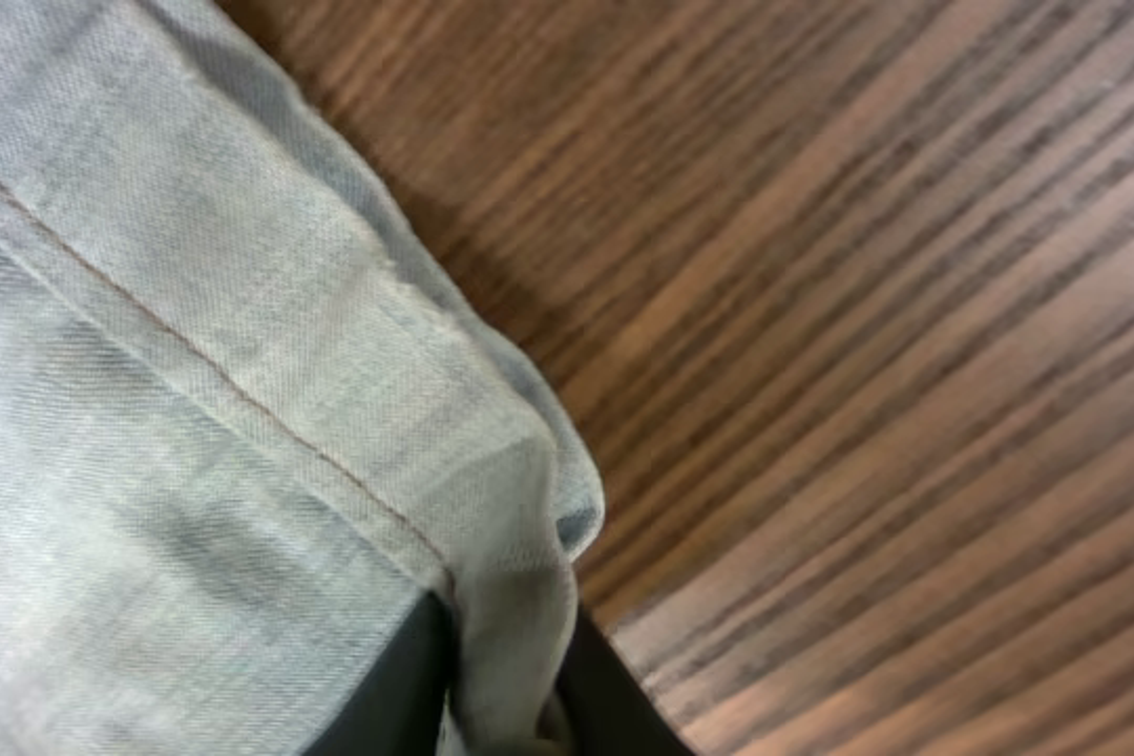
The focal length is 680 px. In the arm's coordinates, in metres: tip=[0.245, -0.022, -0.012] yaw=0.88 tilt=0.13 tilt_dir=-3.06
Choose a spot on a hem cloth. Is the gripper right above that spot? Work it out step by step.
Hem cloth: at (500, 673)
Where the gripper would land: (509, 625)
Error right in the image ≈ 0.000 m
Error up in the image ≈ 0.008 m (as if seen from straight overhead; perspective puts the point's pixel below the landing spot)
Image right, in the arm's axes = (cos(yaw), sin(yaw)) = (cos(0.88), sin(0.88)) = (0.637, 0.771)
Image up, in the arm's axes = (-sin(yaw), cos(yaw)) = (-0.771, 0.637)
Move = error right * image right + error up * image up = 0.000 * (0.637, 0.771) + 0.008 * (-0.771, 0.637) = (-0.006, 0.005) m
New position = tip + move = (0.245, -0.022) + (-0.006, 0.005) = (0.239, -0.017) m
Length of the move = sqrt((-0.006)^2 + 0.005^2) = 0.008 m
Lined up (within 0.02 m)? 0.008 < 0.02, so yes
